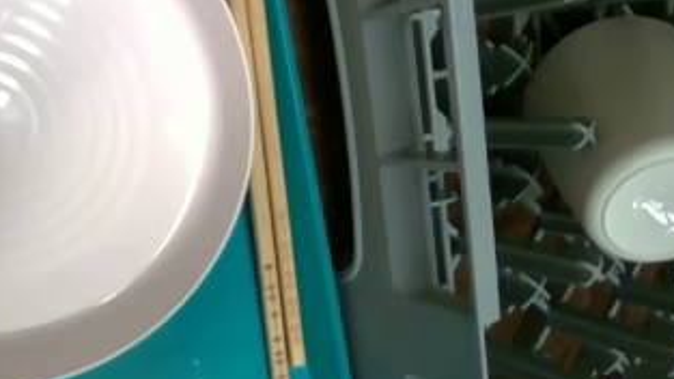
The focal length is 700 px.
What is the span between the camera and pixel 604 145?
0.254 meters

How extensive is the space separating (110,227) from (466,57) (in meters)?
0.145

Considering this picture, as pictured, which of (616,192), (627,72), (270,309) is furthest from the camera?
(270,309)

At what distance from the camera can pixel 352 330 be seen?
30.6 cm

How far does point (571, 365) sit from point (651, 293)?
2.22 inches

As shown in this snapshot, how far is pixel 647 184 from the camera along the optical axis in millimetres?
246

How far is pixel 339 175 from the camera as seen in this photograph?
303mm

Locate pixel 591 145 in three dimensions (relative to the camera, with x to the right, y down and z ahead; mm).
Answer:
(92, -16, 256)

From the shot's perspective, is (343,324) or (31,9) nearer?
(31,9)

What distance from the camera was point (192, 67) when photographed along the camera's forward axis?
0.893 feet

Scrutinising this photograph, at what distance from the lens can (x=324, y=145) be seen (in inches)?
12.17

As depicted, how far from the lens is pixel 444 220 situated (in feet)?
0.852

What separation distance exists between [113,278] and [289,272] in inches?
2.84

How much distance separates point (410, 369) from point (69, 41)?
177 mm

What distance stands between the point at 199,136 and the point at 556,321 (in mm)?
205

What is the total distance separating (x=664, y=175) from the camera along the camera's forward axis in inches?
9.58

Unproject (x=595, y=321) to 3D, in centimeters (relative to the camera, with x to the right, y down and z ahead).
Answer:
(12.6, 6.5, 33.9)

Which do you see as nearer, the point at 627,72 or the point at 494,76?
the point at 627,72

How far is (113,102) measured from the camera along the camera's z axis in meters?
0.264

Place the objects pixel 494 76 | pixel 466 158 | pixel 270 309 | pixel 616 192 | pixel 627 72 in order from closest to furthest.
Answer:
pixel 466 158 < pixel 616 192 < pixel 627 72 < pixel 270 309 < pixel 494 76

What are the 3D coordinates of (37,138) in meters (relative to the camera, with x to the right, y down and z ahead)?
(-0.108, -0.018, 0.253)

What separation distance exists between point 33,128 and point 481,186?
0.159m

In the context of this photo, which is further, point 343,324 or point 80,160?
point 343,324
